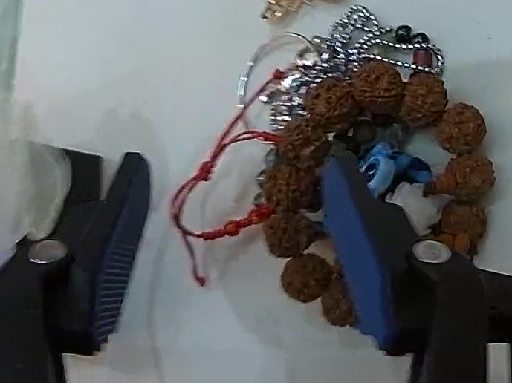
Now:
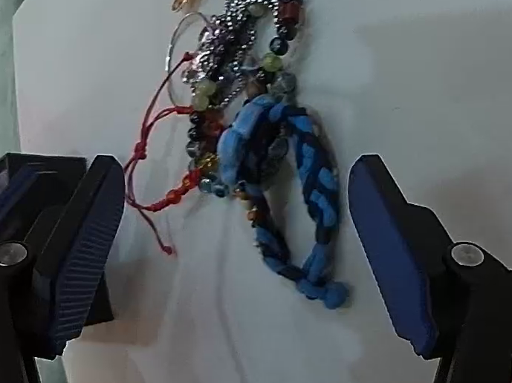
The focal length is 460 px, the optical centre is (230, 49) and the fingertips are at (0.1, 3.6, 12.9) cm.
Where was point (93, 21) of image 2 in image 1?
[141, 2]
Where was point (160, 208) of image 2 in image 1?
[212, 238]
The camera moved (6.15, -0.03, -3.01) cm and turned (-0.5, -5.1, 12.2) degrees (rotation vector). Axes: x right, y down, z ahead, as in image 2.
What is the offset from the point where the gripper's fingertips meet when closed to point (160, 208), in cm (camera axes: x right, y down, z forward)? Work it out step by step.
In image 1: (212, 238)
Lens distortion: large, but it mostly cancels out here
Corrected for the turn = (212, 238) rotated by (0.5, 5.1, -12.2) degrees = (293, 229)
Disparity in x = 293 - 160 = 133 px
Pixels from centre = 293 - 230 = 63 px
Depth = (focal length · move right - pixels from centre · move ahead) / disparity = (460 · 6.15 - 63 · (-3.01)) / 133 = (2829 - (-189.63)) / 133 = 3018.63 / 133 = 22.7 cm
Right of the camera ≈ -3.6 cm
Down from the camera ≈ 8.3 cm
Offset = (right, down, depth) - fingertips = (-3.6, 8.3, 22.7) - (0.1, 3.6, 12.9) = (-3.7, 4.7, 9.8) cm
Is that point where the fingertips would close? no
